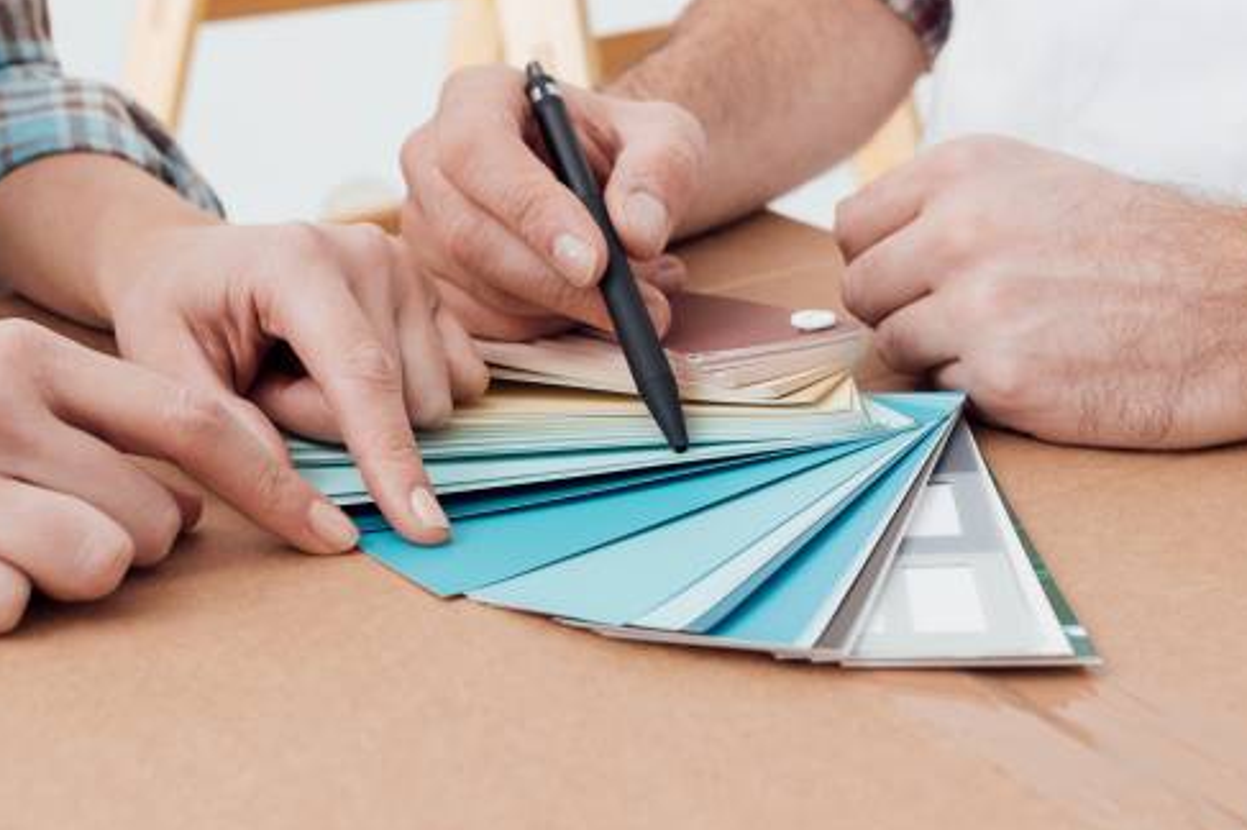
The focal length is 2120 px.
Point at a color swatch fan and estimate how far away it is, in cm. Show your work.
Location: (728, 521)
Edge pixels: (293, 454), (1043, 564)
Size in the image = sqrt((1043 - 293)^2 + (564 - 454)^2) = 758 px
True size: about 19.4 cm
Depth = focal length * true size / size in the image = 2120 * 19.4 / 758 = 54.3 cm
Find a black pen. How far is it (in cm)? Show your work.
Location: (613, 254)
Edge pixels: (531, 62), (682, 447)
Size in the image = sqrt((682 - 531)^2 + (447 - 62)^2) = 414 px
True size: about 12.1 cm
Depth = focal length * true size / size in the image = 2120 * 12.1 / 414 = 62.0 cm
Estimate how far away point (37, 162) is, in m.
0.810
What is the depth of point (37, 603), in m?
0.515
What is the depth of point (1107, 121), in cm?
86.0
